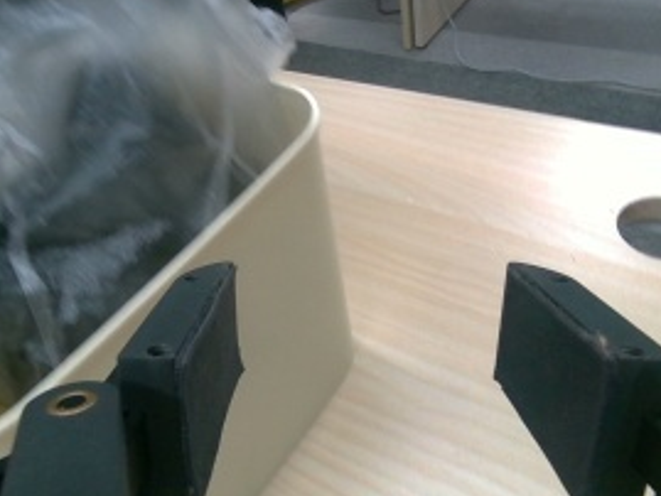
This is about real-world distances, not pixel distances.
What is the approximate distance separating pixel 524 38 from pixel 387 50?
0.43 m

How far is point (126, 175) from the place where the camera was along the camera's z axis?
181 mm

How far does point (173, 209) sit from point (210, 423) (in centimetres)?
12.3

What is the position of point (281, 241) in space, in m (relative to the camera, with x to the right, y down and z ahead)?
(-0.016, -0.002, 0.180)

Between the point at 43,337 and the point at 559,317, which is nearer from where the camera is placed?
the point at 559,317

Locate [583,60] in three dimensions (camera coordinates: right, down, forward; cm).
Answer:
(72.7, -53.9, 155.8)

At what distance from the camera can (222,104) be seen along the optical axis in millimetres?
190

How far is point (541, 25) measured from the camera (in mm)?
1724

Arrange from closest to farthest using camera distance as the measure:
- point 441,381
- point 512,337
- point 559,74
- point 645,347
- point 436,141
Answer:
point 645,347
point 512,337
point 441,381
point 436,141
point 559,74

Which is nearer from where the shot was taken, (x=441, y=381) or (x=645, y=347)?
(x=645, y=347)

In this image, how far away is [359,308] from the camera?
0.30 meters

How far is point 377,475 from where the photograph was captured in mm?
238

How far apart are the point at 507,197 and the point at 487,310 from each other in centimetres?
9.0

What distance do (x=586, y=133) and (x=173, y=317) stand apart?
1.188 ft

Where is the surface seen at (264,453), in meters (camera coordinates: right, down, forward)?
(-0.029, 0.089, 0.227)

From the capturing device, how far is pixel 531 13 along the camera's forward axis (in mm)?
1790

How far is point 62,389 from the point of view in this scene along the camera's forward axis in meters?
0.07

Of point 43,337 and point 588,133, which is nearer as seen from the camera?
point 43,337

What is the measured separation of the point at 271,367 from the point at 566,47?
1708 mm

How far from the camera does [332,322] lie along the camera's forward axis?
0.768ft

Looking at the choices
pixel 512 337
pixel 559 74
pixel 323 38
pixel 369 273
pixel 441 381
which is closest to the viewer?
pixel 512 337

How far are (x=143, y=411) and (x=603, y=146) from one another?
0.36 meters

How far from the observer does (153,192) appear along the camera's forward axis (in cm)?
18.6
